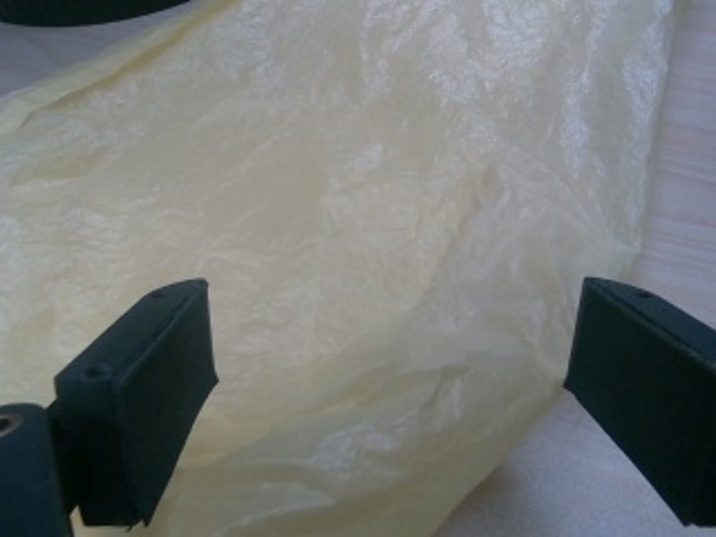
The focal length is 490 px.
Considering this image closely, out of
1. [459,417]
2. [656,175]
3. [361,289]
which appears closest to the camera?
[459,417]

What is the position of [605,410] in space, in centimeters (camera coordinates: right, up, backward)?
(4.3, -2.5, -8.6)

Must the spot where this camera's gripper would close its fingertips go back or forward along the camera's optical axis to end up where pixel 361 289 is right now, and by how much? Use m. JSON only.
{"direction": "forward", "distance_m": 0.047}

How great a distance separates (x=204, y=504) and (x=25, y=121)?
0.207m

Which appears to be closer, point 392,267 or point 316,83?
point 392,267

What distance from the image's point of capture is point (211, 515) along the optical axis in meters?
0.097

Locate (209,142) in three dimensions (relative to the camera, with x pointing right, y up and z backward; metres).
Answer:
(-0.064, 0.054, -0.206)

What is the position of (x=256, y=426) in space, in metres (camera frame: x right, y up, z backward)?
(-0.025, -0.039, -0.120)

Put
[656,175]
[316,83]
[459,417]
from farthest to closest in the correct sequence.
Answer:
[316,83] → [656,175] → [459,417]

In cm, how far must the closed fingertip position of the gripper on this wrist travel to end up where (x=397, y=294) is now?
4.6

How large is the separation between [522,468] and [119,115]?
0.708 ft

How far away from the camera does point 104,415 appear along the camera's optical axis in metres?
0.062

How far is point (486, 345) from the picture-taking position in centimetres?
14.6

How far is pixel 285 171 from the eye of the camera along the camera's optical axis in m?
0.194

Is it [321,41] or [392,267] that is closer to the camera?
[392,267]

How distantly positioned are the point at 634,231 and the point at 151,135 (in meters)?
0.196

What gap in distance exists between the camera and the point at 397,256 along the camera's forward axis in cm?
16.8

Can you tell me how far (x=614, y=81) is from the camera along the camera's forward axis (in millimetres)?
225

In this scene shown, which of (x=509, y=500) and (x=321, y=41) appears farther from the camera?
(x=321, y=41)

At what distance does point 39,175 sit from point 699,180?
0.261 m

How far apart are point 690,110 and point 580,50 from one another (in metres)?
0.060

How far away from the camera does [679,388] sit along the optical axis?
0.233ft

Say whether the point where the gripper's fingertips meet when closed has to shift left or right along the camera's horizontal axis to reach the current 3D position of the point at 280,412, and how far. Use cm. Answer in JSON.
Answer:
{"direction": "left", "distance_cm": 2.8}

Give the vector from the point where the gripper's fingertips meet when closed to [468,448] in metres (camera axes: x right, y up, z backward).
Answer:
(0.022, -0.039, -0.010)

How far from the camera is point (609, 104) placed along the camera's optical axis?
21.5cm

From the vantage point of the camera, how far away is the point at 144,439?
67 mm

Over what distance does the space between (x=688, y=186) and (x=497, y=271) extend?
0.087 meters
